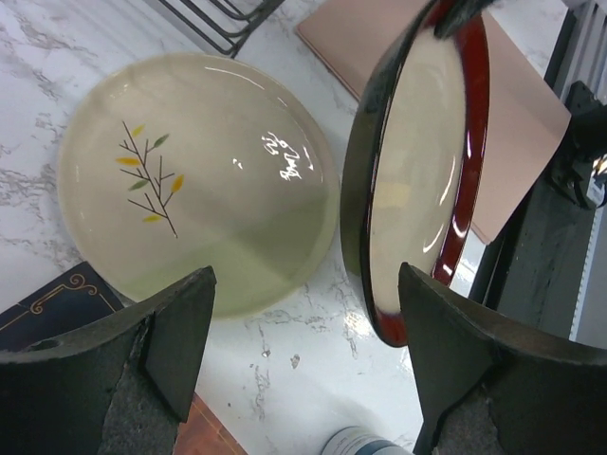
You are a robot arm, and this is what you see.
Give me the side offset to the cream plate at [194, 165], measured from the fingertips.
8.6 cm to the left
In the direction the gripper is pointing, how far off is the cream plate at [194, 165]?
14.1 cm
